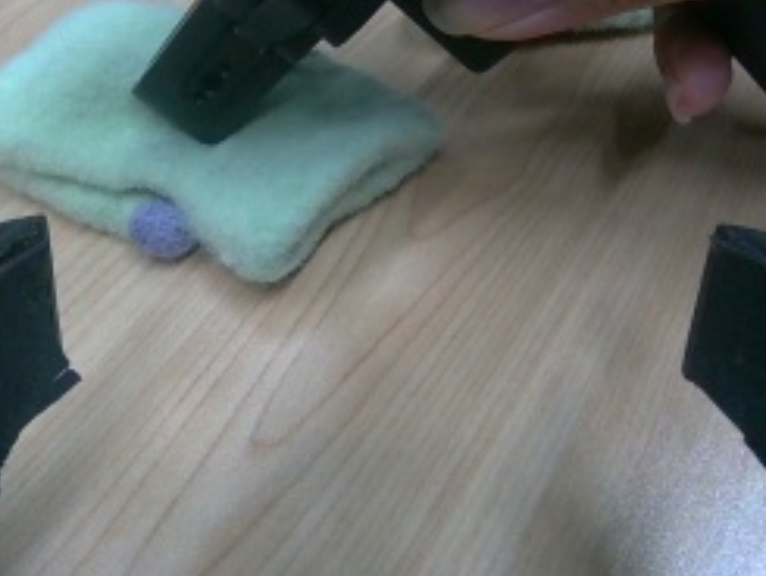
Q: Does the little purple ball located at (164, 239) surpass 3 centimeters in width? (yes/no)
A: no
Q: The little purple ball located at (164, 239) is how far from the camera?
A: 6.1 inches.
